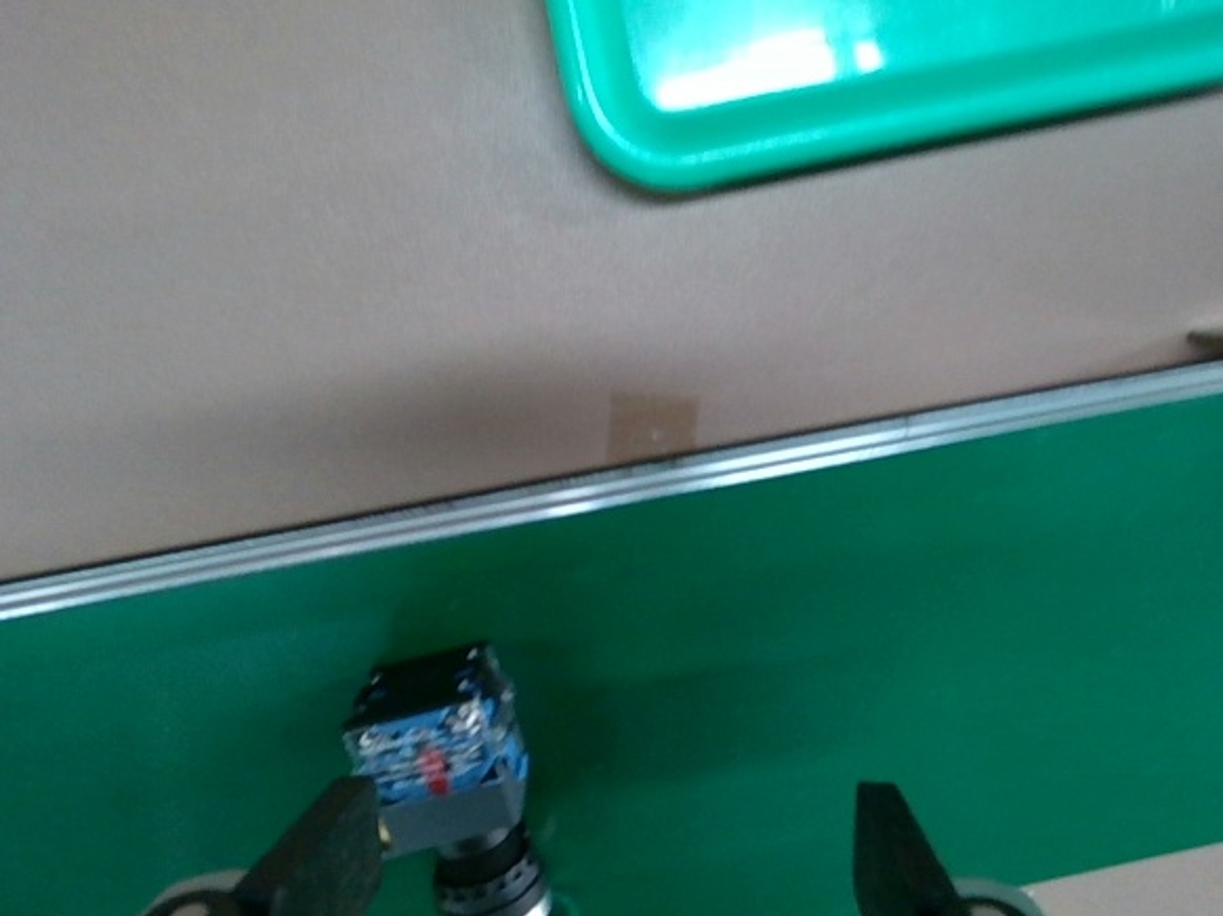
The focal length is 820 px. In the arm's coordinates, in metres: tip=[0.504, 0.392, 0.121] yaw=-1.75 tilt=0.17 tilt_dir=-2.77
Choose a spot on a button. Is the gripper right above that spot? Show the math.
Button: pixel (452, 788)
Where the gripper would land: (616, 672)
Offset right in the picture ~ -0.041 m
Offset up in the picture ~ -0.017 m
Picture right, in the arm's axes = (cos(yaw), sin(yaw)) = (cos(-1.75), sin(-1.75)) = (-0.178, -0.984)
Picture up, in the arm's axes = (-sin(yaw), cos(yaw)) = (0.984, -0.178)
Move = offset right * picture right + offset up * picture up = -0.041 * (-0.178, -0.984) + (-0.017) * (0.984, -0.178) = (-0.009, 0.043) m
Target = tip + move = (0.504, 0.392) + (-0.009, 0.043) = (0.495, 0.435) m
Distance to move = sqrt((-0.009)**2 + 0.043**2) = 0.044 m
Lined up (within 0.02 m)? 0.044 >= 0.02, so no
